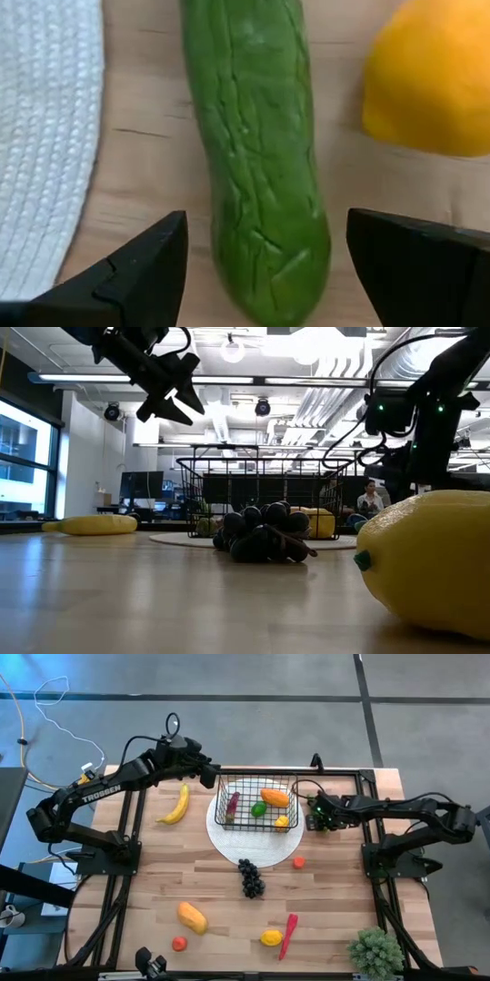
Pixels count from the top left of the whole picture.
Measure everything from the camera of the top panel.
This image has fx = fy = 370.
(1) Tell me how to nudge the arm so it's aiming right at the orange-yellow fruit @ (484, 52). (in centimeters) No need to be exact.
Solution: The offset is 5 centimeters right and 5 centimeters up.
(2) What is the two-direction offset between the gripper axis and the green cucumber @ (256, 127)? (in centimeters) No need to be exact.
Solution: Needs 1 centimeter left and 3 centimeters up to point at the green cucumber @ (256, 127).
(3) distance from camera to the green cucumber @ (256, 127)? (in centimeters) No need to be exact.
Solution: Around 10 centimeters.
